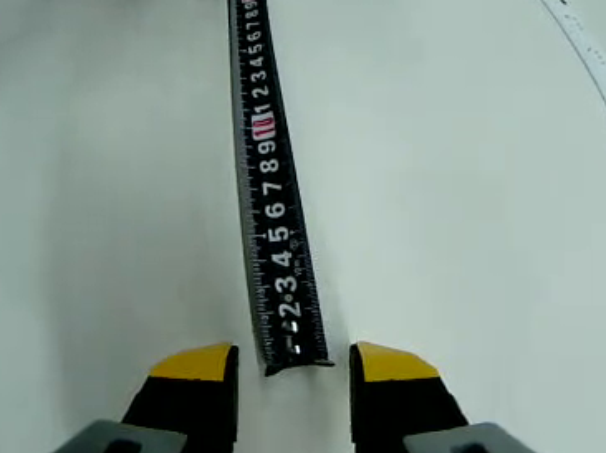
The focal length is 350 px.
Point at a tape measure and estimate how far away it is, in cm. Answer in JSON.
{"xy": [283, 298], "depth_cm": 12.6}
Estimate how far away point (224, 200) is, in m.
0.152
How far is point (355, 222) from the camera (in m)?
0.152
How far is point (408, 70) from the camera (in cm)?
18.7
